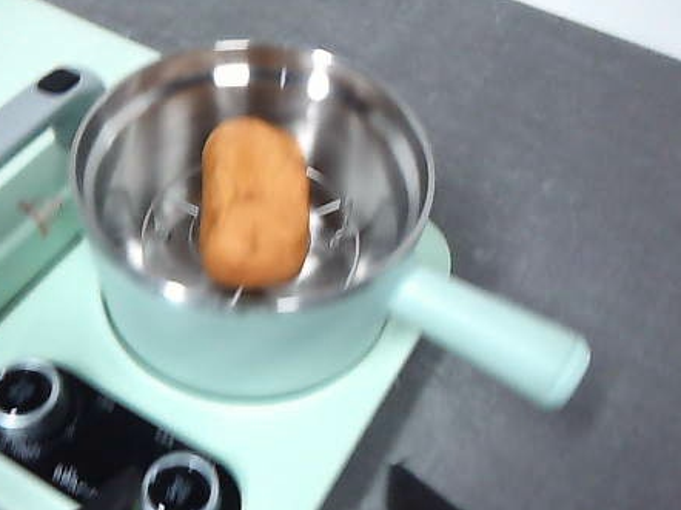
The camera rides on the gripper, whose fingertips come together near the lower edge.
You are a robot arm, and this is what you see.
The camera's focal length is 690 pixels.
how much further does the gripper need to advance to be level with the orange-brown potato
Around 179 mm.
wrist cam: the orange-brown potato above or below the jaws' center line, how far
Up by 2 mm.
